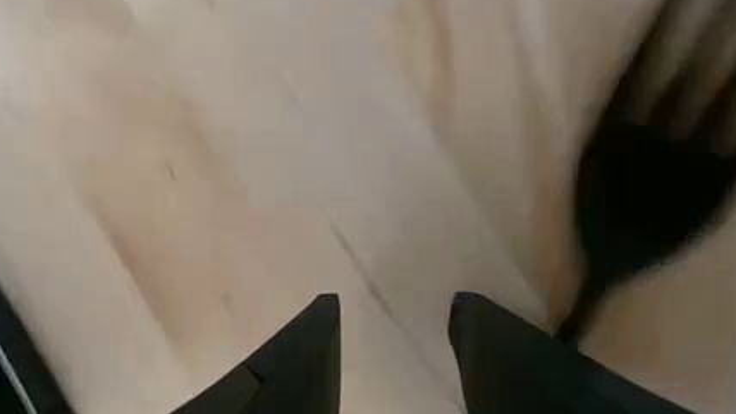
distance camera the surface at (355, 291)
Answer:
It's roughly 11.8 cm from the lens.
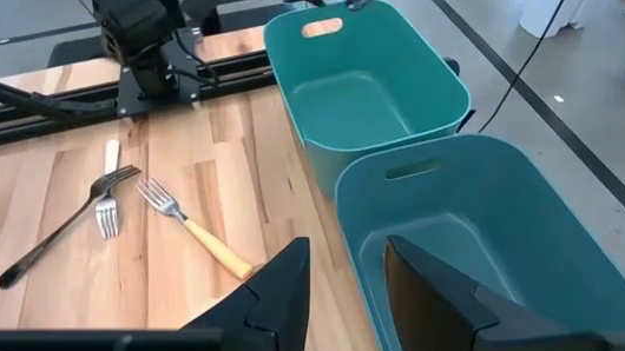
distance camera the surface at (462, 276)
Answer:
It's roughly 7.9 cm from the lens.
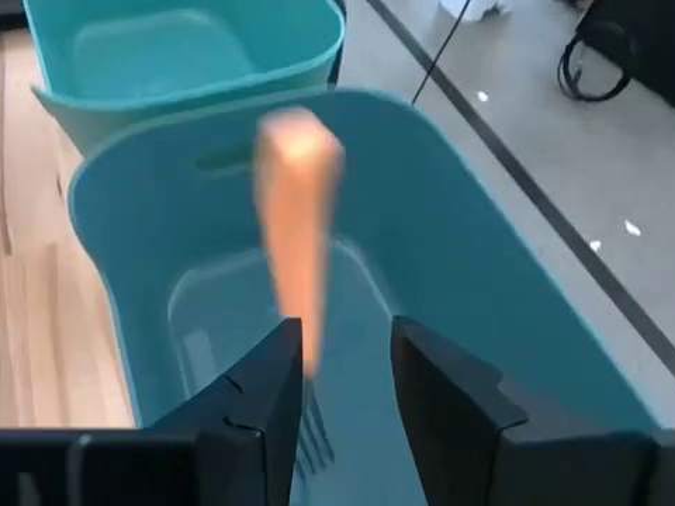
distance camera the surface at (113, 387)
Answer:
It's roughly 26.3 cm from the lens.
